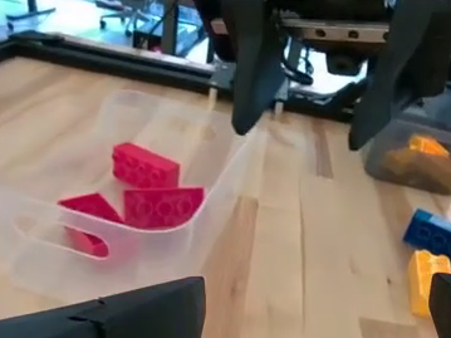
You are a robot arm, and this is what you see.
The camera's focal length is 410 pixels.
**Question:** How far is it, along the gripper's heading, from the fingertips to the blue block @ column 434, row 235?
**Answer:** 0.271 meters

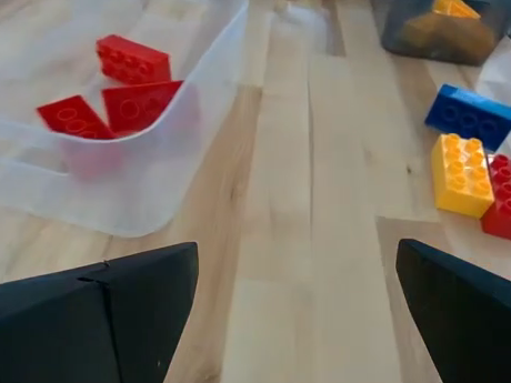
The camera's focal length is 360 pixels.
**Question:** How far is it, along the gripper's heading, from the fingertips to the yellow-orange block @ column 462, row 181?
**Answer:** 0.137 meters

